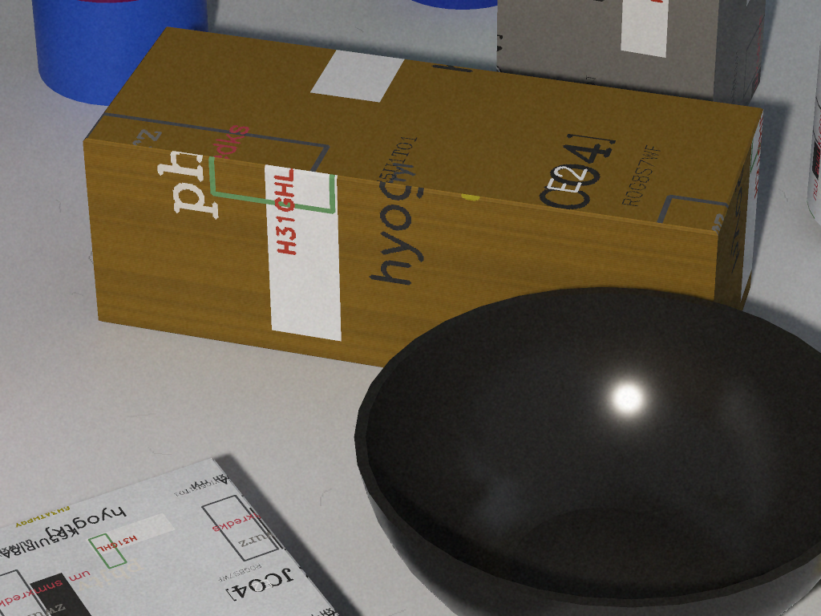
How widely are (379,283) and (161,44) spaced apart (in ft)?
0.361

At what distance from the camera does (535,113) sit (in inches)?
32.76

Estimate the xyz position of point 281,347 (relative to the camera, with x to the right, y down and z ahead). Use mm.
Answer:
(-38, 12, 845)

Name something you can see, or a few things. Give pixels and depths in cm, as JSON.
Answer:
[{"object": "box", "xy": [398, 194], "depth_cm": 80.2}]

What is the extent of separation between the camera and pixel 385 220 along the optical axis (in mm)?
808

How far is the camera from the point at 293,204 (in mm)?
814

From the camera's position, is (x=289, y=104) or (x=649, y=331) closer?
(x=649, y=331)

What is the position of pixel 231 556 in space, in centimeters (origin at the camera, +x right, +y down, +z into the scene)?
(-4.6, 6.4, 72.7)

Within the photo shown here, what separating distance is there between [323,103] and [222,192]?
0.143 feet

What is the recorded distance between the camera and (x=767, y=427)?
0.771 meters

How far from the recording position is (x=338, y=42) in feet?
3.279

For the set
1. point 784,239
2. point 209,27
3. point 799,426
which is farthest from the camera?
point 209,27

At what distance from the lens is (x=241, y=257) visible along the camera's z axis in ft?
2.724

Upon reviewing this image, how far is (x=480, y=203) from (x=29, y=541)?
0.530 feet

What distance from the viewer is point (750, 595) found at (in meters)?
0.683

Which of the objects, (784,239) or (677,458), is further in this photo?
(784,239)

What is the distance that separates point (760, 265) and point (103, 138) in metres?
0.210

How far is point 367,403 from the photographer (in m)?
0.743
